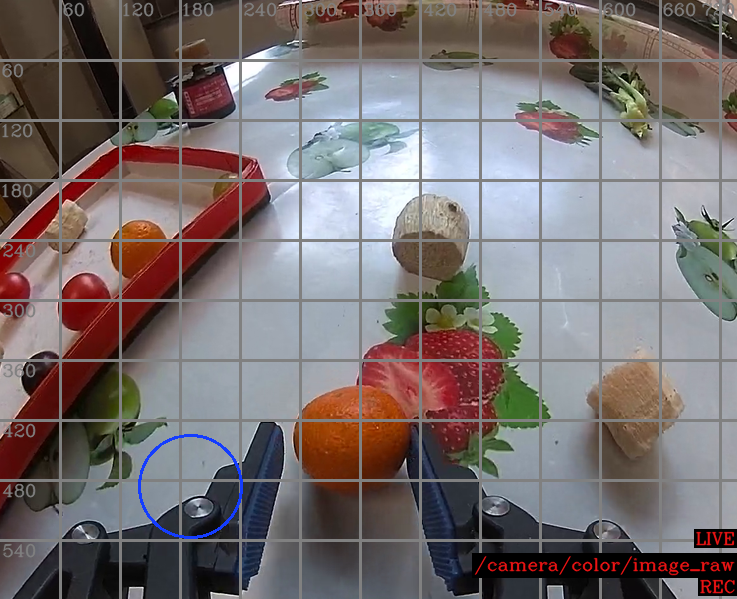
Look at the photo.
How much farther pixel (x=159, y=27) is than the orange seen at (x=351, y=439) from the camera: 1325 millimeters.
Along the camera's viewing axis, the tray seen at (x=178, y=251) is 180 millimeters out.
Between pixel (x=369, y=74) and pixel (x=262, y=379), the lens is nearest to pixel (x=262, y=379).
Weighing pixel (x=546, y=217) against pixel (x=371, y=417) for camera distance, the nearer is pixel (x=371, y=417).
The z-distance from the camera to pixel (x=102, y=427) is 144 millimeters.
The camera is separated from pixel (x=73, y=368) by 140 millimeters.
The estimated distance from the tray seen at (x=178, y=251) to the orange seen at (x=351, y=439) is 135 millimeters.
